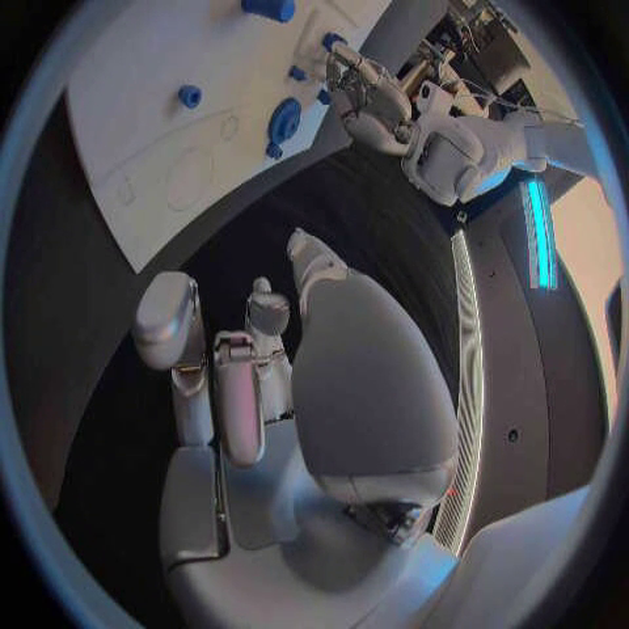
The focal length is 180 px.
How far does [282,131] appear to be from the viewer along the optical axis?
0.20m

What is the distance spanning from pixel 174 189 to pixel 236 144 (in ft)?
0.29

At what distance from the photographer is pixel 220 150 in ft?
0.51

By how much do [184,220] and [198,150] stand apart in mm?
76

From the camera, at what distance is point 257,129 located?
177 millimetres

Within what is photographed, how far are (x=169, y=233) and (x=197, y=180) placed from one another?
6.1 cm

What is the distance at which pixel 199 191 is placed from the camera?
0.17 metres

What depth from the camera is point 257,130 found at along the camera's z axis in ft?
0.59

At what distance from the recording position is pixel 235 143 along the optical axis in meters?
0.17

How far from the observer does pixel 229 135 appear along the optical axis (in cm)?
15.0

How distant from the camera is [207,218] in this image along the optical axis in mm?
226

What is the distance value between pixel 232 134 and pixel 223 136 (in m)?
0.01

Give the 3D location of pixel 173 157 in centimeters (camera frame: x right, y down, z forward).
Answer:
(-12.3, -11.4, 10.8)

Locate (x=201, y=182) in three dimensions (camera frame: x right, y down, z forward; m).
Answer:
(-0.126, -0.123, 0.162)

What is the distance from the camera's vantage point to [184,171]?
12.9 centimetres

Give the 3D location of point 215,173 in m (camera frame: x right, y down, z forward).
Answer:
(-0.115, -0.139, 0.174)
